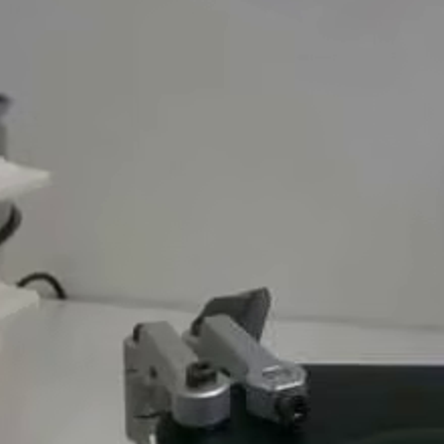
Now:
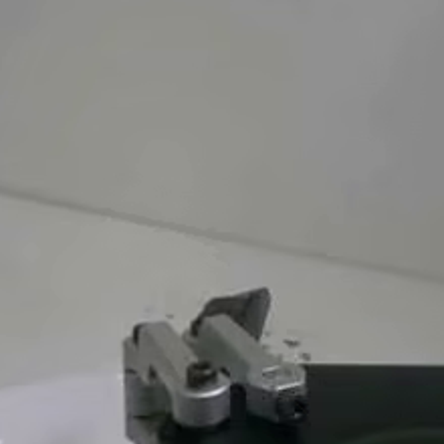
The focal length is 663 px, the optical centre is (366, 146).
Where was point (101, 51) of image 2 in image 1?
[203, 165]
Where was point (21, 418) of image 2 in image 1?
out of view
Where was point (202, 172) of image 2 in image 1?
[307, 265]
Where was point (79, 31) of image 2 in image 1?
[182, 149]
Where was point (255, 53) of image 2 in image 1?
[343, 149]
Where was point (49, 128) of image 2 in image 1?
[163, 240]
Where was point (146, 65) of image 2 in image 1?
[245, 172]
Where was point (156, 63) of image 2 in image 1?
[254, 170]
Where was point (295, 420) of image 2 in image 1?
on the gripper
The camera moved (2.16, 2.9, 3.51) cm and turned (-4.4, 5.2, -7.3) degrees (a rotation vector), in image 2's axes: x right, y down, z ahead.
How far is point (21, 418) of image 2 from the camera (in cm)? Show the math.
In image 1: out of view, so can't triangulate
Depth by eye ≈ 29.7 cm
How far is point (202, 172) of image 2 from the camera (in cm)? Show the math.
In image 1: (307, 265)
Lens distortion: small
Without the rotation = (307, 265) rotated by (4.4, -5.2, 7.3) degrees = (235, 202)
Disparity in x = 235 - 202 = 33 px
Pixels from centre = 235 - 366 = -131 px
Depth = (focal length · move right - pixels from centre · move ahead) / disparity = (663 · 2.16 - (-131) · 3.51) / 33 = (1432.08 - (-459.81)) / 33 = 1891.89 / 33 = 57.3 cm
